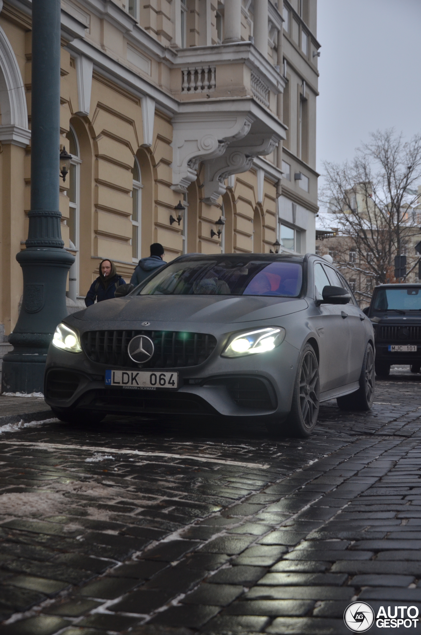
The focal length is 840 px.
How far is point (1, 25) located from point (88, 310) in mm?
6784

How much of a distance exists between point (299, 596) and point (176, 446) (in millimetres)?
3149

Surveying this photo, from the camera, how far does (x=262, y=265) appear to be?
24.8ft

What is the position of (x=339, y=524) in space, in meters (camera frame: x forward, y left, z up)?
(3.78, -0.58, -0.93)

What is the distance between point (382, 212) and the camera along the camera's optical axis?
47.2 m

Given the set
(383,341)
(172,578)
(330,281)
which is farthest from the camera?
(383,341)

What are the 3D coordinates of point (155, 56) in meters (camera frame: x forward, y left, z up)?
(17.27, 1.13, 5.35)

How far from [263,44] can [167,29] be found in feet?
15.6

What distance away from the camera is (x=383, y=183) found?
46.4m

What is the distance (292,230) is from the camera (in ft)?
98.3

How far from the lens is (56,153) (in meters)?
8.90

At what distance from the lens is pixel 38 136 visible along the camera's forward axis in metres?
8.79

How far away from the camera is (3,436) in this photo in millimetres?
6332

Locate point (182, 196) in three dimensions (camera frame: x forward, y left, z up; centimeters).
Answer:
(1872, 62, 270)

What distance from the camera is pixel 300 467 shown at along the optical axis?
5.30 metres

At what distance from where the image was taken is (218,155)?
60.7 feet

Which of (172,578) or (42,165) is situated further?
(42,165)

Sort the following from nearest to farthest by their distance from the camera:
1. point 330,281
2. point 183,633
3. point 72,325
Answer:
point 183,633
point 72,325
point 330,281

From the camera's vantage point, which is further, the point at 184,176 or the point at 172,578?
the point at 184,176

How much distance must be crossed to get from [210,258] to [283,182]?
19644 mm

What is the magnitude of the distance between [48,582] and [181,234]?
54.2 ft

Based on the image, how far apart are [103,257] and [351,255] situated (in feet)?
146

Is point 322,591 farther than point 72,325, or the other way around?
point 72,325
